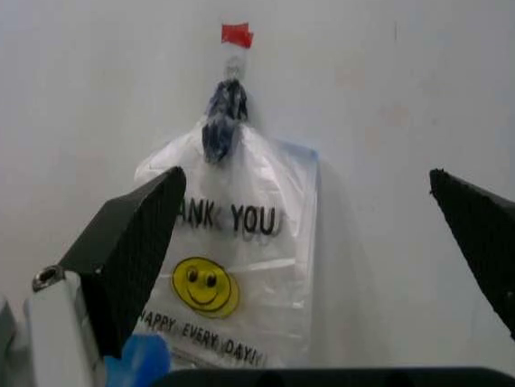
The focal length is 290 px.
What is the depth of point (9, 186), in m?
0.641
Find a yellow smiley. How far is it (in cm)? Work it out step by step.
Location: (202, 285)
Edge pixels: (175, 266), (235, 306)
Size in pixels = sqrt((235 - 175)^2 + (306 - 266)^2) = 72 px
Actual size ≈ 11.7 cm
Distance = focal length * actual size / size in pixels = 290 * 11.7 / 72 = 47.1 cm
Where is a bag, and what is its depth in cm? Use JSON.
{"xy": [229, 305], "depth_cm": 43.0}
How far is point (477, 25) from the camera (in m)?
0.417
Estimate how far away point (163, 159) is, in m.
0.511
